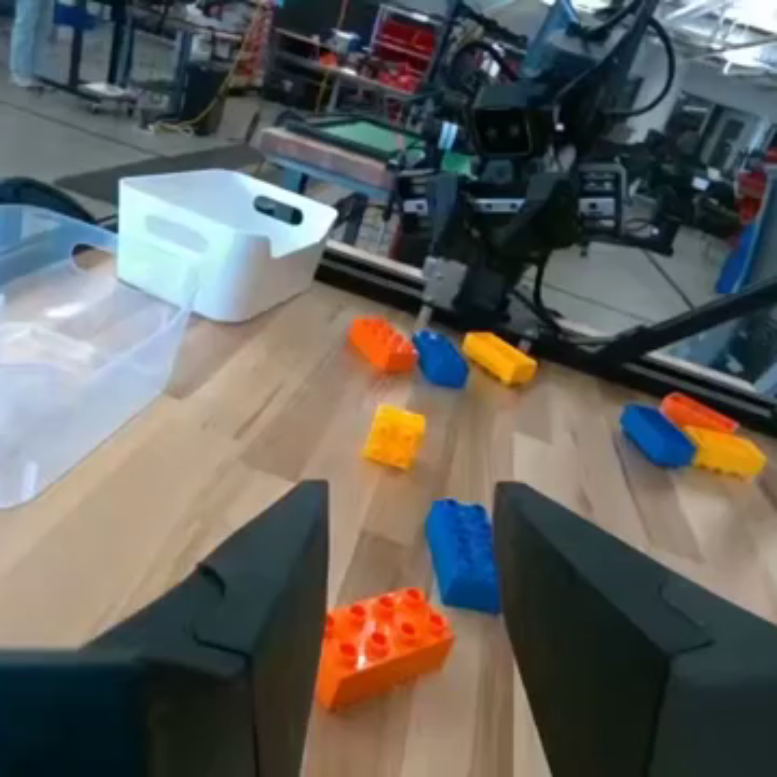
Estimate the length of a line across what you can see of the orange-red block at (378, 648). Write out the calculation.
True size: about 3.7 cm
Endpoints: (362, 600), (392, 688)
Size in the image = sqrt((392 - 362)^2 + (688 - 600)^2) = 93 px
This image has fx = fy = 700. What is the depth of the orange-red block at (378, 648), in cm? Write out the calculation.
Depth = focal length * true size / size in the image = 700 * 3.7 / 93 = 27.8 cm
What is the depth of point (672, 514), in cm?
49.9
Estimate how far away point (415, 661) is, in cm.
28.9
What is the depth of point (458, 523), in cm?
37.6
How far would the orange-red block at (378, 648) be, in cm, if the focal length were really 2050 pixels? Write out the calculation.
Depth = focal length * true size / size in the image = 2050 * 3.7 / 93 = 81.6 cm
